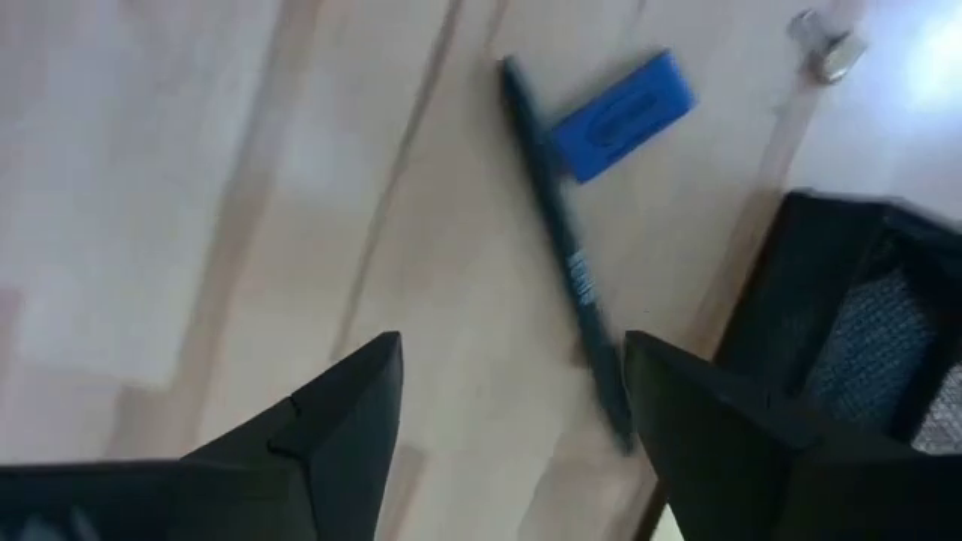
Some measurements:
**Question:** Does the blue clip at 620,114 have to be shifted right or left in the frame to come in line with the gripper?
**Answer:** left

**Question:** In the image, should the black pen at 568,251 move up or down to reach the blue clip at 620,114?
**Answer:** up

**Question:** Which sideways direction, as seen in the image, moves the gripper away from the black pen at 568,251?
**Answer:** left

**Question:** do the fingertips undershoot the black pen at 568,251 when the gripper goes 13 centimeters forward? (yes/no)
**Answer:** no

